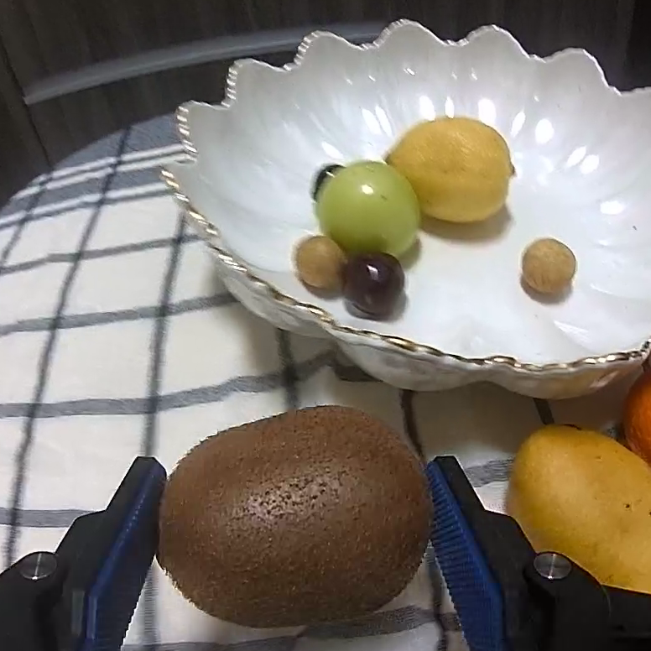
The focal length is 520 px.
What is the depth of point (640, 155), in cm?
24.1
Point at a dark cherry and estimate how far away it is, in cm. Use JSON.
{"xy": [374, 283], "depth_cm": 21.4}
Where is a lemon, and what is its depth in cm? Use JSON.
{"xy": [455, 169], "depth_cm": 22.5}
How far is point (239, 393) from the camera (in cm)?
21.8
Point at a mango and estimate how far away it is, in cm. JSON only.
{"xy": [592, 506], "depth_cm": 13.5}
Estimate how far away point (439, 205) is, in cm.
23.9
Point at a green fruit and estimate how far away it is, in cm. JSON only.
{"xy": [367, 208], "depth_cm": 22.1}
